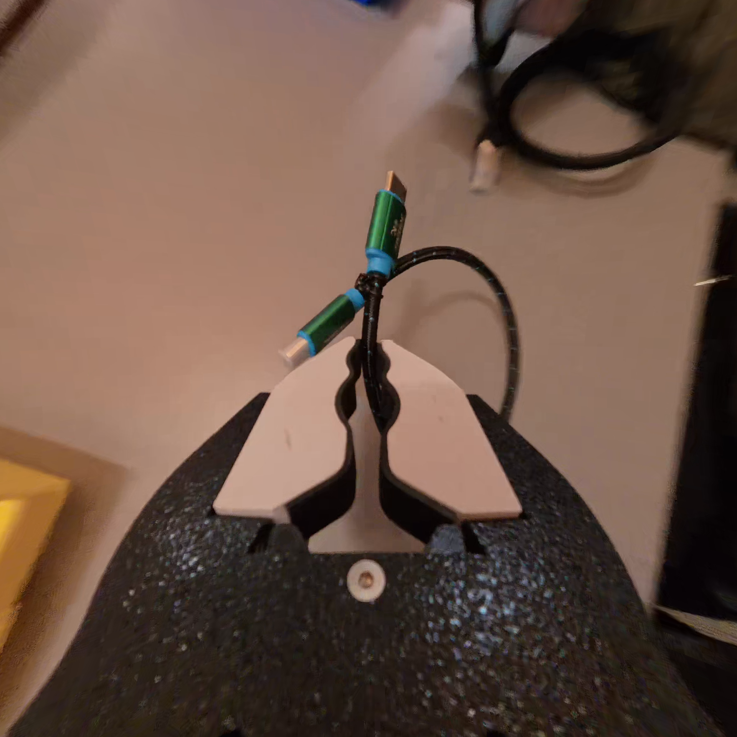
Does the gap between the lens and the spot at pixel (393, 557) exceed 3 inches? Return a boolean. false
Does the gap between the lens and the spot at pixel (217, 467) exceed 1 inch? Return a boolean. true
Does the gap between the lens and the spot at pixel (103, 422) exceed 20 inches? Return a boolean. false
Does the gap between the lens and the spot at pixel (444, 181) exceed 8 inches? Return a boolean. true
